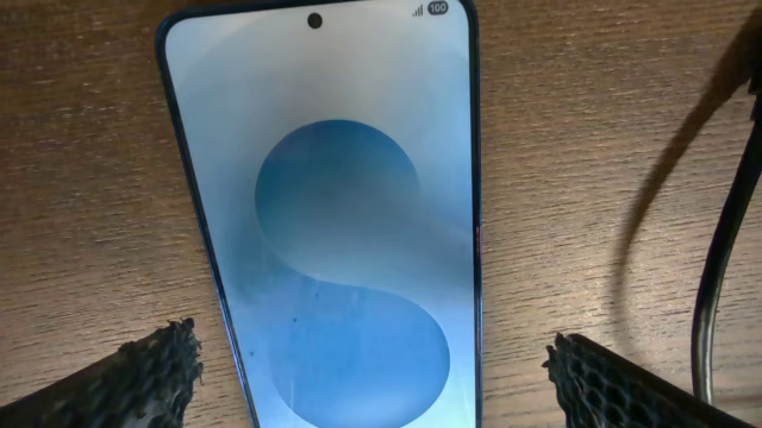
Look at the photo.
Need to align with the phone at (324, 88): what's my horizontal and vertical correction?
A: 1.3 centimetres left / 5.8 centimetres up
B: 1.3 centimetres left / 5.8 centimetres down
=> A
would 1.6 centimetres of forward travel leave the gripper short of the phone at (324, 88)
A: No
B: Yes
=> B
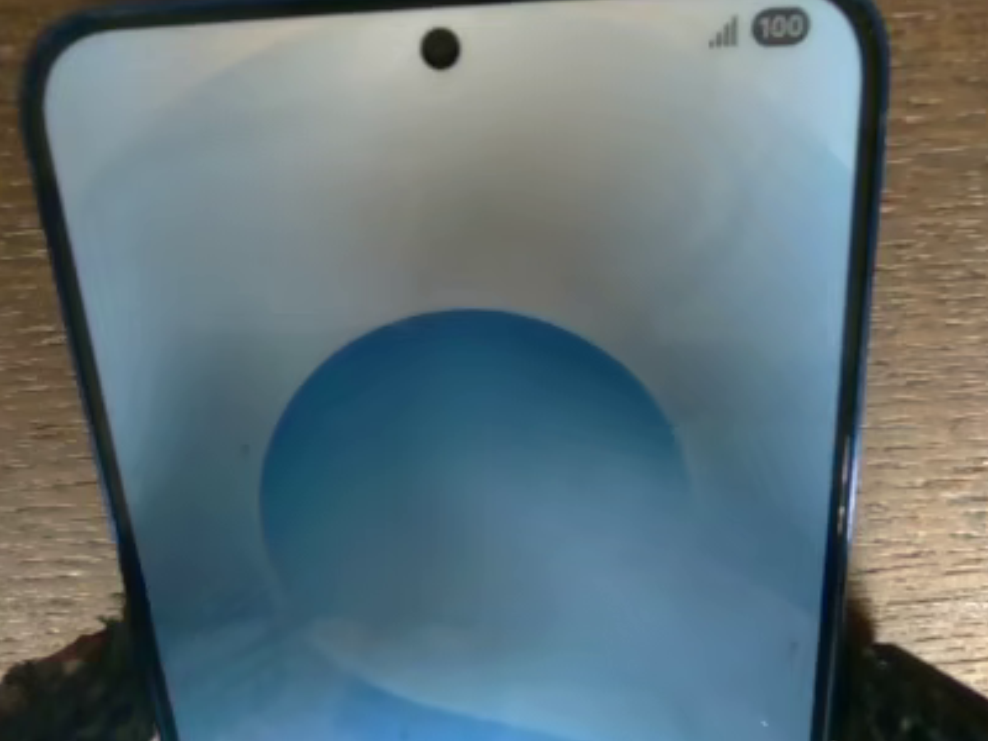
Need to align with the phone at (458, 218): what's my horizontal and vertical correction?
A: 0.4 centimetres left / 5.5 centimetres up
B: 0.4 centimetres left / 5.5 centimetres down
=> A
